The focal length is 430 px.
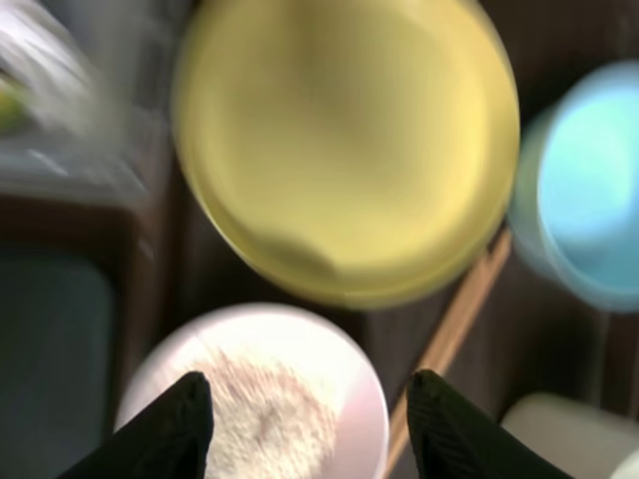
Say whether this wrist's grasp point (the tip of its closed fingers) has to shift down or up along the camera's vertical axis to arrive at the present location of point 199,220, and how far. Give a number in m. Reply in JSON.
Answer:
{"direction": "up", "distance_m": 0.044}

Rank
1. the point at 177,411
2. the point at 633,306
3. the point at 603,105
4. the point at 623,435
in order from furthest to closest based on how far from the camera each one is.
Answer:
1. the point at 633,306
2. the point at 603,105
3. the point at 623,435
4. the point at 177,411

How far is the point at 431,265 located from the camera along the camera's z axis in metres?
0.246

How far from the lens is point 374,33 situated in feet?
0.797

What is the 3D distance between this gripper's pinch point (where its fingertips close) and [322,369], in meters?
0.146

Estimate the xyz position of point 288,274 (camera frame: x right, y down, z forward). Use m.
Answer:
(-0.017, 0.019, 0.228)

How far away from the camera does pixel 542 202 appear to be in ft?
0.736

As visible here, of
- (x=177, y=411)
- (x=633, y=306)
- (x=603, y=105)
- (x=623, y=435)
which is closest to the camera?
(x=177, y=411)

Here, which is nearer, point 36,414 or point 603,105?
point 36,414

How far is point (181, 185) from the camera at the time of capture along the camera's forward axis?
0.225m

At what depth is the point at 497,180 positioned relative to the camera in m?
0.251

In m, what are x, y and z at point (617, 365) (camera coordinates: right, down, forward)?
(0.197, 0.084, 0.291)

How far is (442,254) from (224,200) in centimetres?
12.5

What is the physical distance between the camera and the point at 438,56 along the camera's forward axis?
252 millimetres

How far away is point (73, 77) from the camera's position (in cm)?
20.1

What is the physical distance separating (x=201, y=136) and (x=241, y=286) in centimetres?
8.2

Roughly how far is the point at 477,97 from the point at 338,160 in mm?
91

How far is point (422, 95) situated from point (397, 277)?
107mm

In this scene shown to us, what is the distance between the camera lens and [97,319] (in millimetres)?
218

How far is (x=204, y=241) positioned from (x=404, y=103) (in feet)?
0.452

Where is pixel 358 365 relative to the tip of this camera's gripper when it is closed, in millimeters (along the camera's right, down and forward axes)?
(24, 31, 127)

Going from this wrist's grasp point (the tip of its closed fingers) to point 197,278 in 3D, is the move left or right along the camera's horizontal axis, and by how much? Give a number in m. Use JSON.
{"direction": "left", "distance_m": 0.061}

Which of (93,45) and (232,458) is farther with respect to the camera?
(232,458)

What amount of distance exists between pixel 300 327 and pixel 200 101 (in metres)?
0.121

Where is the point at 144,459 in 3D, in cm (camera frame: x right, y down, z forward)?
(-2.6, 3.2, 6.2)

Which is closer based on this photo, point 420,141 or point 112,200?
point 112,200

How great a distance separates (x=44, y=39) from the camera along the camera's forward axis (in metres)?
0.194
